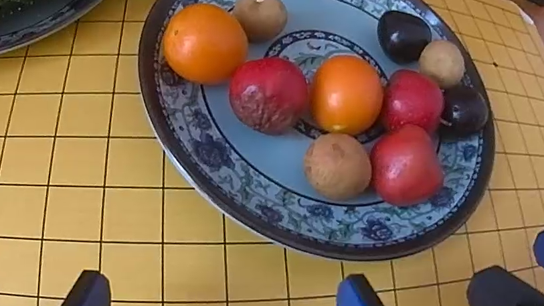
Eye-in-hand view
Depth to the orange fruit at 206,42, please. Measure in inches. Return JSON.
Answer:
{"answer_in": 6.0}
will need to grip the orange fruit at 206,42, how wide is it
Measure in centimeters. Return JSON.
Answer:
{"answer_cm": 3.3}
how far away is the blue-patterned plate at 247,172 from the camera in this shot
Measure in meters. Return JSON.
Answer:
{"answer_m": 0.160}
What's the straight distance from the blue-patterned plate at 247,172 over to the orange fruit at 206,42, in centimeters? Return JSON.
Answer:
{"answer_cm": 5.3}
